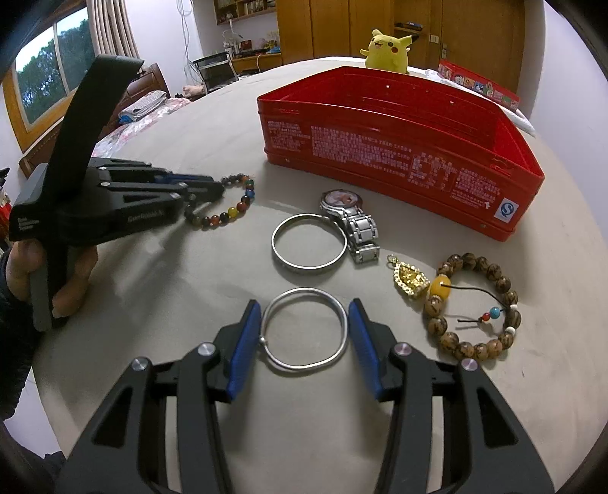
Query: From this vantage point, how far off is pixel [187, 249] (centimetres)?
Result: around 15.9 centimetres
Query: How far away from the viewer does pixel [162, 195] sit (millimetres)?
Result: around 125 millimetres
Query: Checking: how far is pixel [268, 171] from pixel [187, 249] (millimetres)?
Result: around 106 millimetres
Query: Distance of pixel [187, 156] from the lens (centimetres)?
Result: around 25.6 centimetres
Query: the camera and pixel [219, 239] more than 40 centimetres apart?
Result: no
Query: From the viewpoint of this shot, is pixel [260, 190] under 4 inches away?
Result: no
